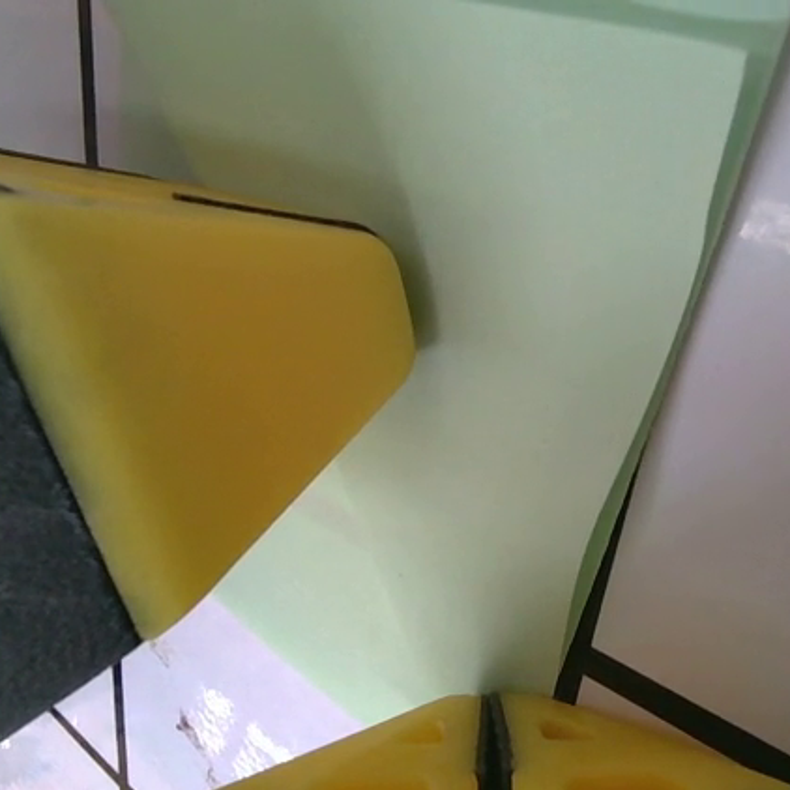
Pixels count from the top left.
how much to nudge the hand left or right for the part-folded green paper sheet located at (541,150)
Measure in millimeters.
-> 4 mm right
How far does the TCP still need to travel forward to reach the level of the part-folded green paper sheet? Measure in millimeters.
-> 9 mm
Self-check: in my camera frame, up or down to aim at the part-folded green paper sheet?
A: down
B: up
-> B
